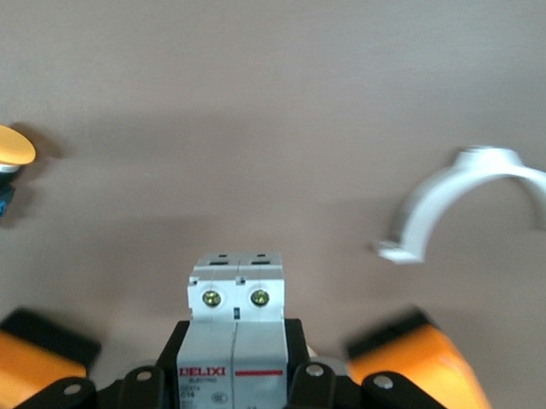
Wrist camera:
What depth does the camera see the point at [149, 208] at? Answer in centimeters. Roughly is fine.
From the lens, the point at [149, 208] is about 29 cm away.

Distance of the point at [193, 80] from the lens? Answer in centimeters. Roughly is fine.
The range from the camera to the point at [193, 80] is 26 cm.

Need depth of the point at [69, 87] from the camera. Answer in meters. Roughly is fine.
Along the camera's viewing axis, the point at [69, 87] is 0.26 m out.

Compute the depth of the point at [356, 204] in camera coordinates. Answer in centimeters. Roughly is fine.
From the lens, the point at [356, 204] is about 29 cm away.

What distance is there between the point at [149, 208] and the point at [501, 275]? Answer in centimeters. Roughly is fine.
The point at [501, 275] lies at a distance from the point at [149, 208] of about 28 cm.

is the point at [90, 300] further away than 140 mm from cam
Yep.

